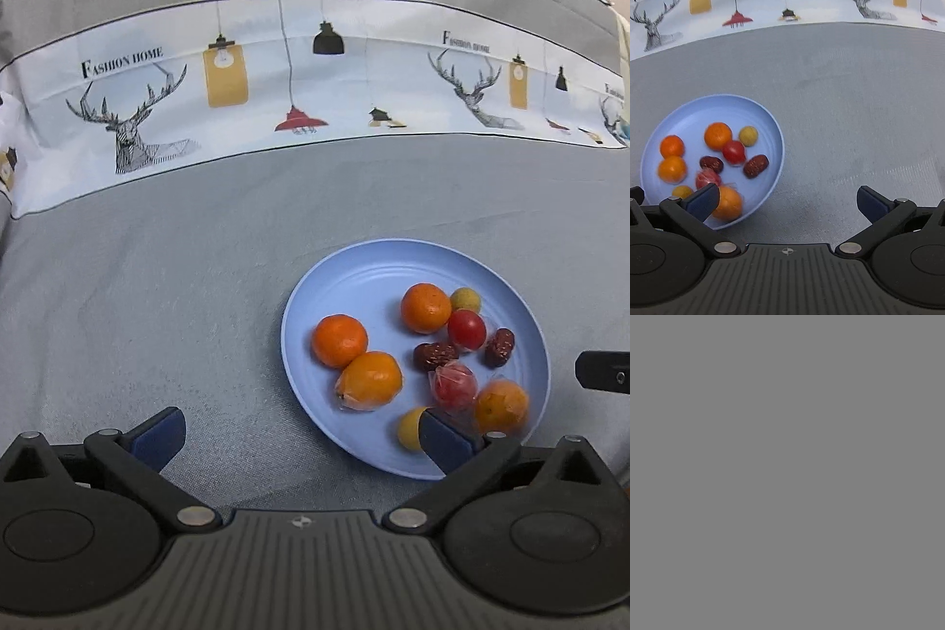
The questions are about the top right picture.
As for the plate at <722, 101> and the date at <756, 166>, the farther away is the plate.
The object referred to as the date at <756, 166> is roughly 34 millimeters long.
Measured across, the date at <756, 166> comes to 21 millimeters.
